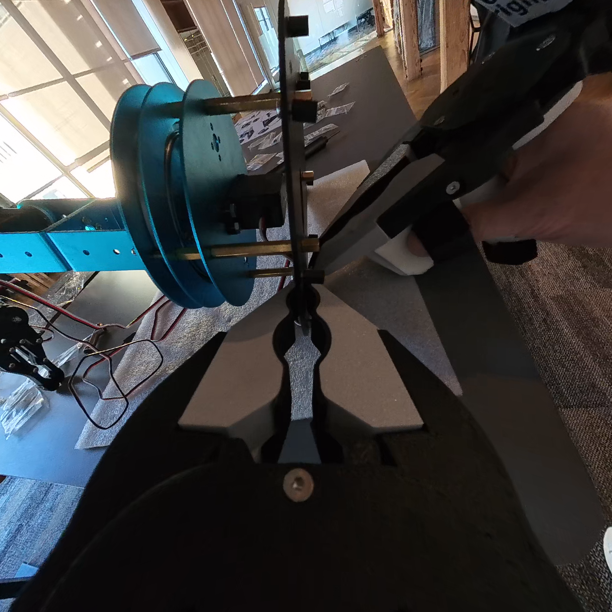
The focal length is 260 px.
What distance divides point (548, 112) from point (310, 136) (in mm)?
459

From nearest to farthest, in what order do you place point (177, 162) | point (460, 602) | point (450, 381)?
point (460, 602)
point (177, 162)
point (450, 381)

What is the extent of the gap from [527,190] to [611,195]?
0.031 meters

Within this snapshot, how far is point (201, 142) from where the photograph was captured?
0.331ft

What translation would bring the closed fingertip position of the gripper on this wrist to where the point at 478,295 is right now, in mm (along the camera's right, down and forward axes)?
(106, 8, 4)

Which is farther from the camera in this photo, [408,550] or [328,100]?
[328,100]

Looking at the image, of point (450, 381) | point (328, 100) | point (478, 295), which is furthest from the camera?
point (328, 100)

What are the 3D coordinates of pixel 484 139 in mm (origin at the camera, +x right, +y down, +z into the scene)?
(76, -71, 109)

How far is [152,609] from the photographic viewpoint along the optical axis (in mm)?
37

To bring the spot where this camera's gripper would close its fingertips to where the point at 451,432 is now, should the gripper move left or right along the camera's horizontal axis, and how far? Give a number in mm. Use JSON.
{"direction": "right", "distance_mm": 36}

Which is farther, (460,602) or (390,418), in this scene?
(390,418)

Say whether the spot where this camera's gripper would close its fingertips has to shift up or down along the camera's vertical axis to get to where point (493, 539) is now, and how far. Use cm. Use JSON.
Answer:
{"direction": "down", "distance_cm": 5.4}

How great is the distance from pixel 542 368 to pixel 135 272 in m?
1.357

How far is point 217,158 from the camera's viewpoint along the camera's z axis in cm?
11.3

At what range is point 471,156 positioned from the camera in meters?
0.109

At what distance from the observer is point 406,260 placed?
0.164 metres

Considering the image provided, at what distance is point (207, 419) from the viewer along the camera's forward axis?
0.066 metres

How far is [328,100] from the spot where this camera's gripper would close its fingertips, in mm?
686

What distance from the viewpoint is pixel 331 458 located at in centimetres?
13.2

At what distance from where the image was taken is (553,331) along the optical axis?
41.67 inches

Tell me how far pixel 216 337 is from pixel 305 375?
86 millimetres

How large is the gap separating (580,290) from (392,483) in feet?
5.219

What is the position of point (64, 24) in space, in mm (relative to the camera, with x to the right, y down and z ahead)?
(-3241, -3771, 3442)

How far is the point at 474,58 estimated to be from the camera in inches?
84.32

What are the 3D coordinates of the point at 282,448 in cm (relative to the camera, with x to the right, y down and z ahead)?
(-1.3, 8.0, 14.5)
